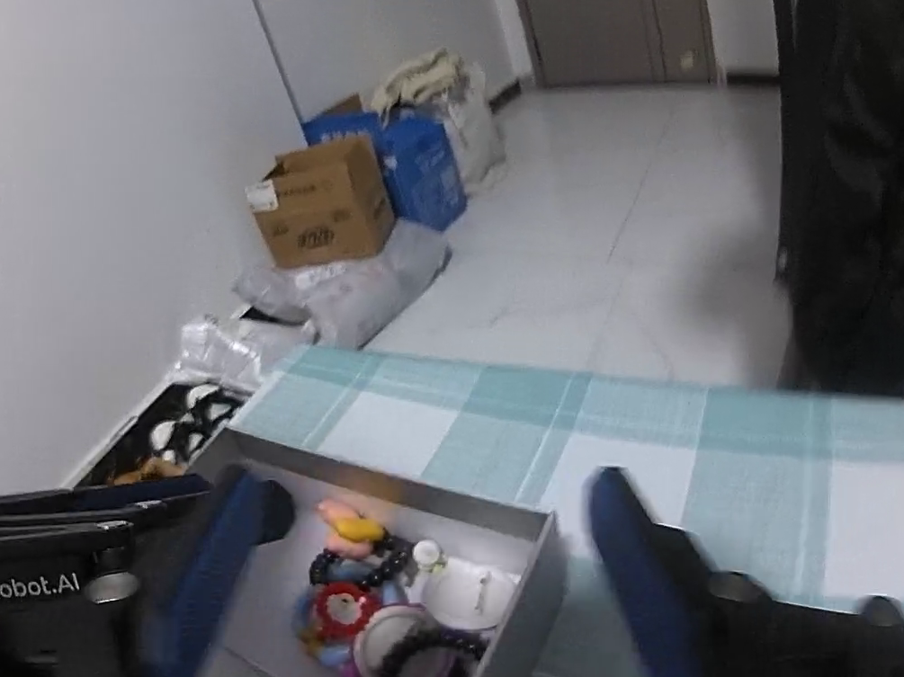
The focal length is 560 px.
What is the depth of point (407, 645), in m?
0.196
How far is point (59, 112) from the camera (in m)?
0.824
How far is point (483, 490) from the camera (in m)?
0.282
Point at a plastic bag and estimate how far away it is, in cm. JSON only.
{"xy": [349, 301], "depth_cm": 110.9}
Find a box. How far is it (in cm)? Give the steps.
Pixel: (319, 208)
Endpoints: (257, 225), (385, 188)
Apparent size = √((385 − 257)² + (225 − 188)²) = 133 px
Physical size ≈ 29.6 cm
Depth = focal length × physical size / apparent size = 560 × 29.6 / 133 = 124.6 cm
